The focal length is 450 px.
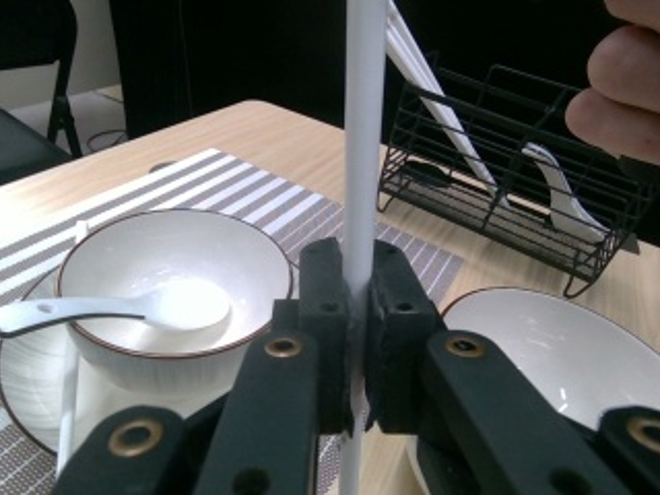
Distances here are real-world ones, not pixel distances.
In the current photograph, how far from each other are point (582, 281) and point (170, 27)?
133.8cm

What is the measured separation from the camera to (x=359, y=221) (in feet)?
0.273

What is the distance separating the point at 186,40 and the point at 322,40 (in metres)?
0.516

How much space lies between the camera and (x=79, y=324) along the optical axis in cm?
18.8

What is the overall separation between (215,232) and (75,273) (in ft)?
0.270

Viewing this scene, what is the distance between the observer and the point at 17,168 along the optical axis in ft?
2.647

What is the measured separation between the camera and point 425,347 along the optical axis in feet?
0.243

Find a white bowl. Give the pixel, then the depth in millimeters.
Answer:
(166, 256), 268 millimeters

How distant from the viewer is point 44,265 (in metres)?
0.312

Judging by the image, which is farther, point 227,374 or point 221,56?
point 221,56

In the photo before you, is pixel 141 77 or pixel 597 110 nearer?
pixel 597 110

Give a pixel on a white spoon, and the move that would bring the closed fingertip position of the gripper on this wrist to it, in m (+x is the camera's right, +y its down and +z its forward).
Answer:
[112, 308], offset (-0.106, 0.021, 0.092)

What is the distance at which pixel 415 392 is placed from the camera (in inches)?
3.18

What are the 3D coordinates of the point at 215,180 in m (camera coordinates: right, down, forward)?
(-0.116, -0.068, 0.448)

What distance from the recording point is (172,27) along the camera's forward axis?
1.323 metres

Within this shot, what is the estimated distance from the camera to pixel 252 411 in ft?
0.186

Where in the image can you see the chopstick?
(364, 124)

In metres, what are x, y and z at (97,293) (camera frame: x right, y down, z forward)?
(-0.123, 0.025, 0.231)

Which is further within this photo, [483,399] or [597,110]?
[597,110]

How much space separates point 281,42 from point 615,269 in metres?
1.061

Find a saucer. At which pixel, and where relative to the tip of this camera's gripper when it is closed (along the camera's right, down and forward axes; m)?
(23,376), offset (-0.160, 0.059, 0.106)
